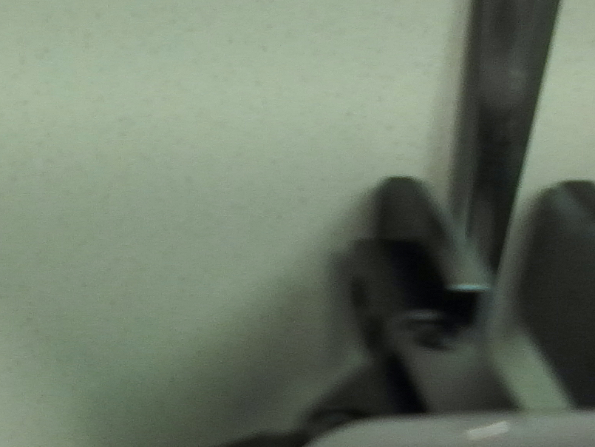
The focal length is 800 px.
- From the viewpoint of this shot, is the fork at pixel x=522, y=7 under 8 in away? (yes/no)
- yes
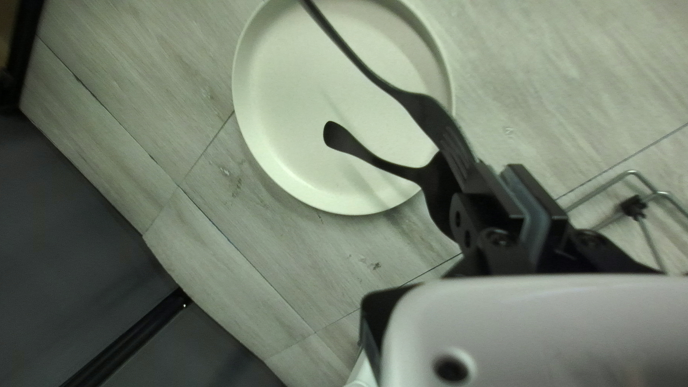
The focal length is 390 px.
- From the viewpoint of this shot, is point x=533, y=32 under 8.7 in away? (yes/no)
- no
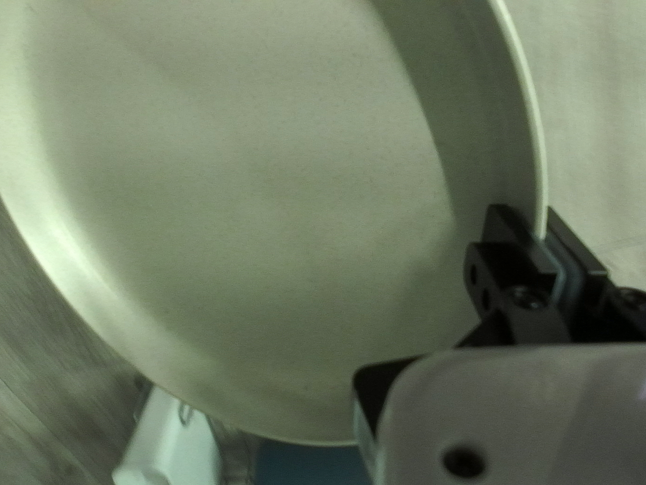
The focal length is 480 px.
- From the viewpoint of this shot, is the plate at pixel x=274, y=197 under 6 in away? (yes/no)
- no
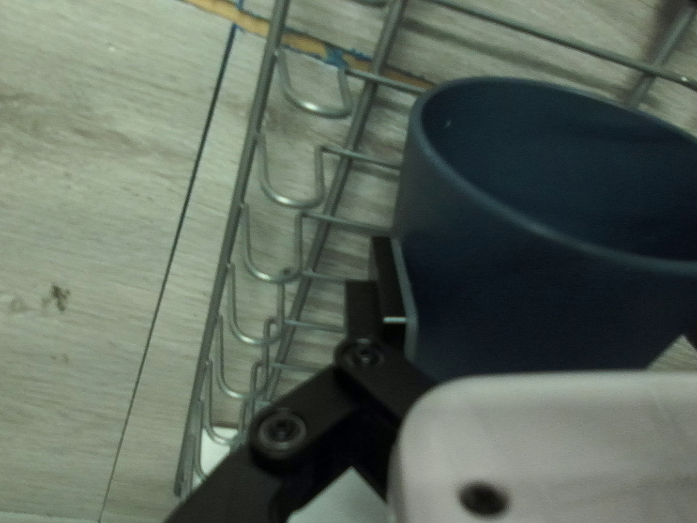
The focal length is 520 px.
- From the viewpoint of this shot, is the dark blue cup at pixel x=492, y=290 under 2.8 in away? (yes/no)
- no
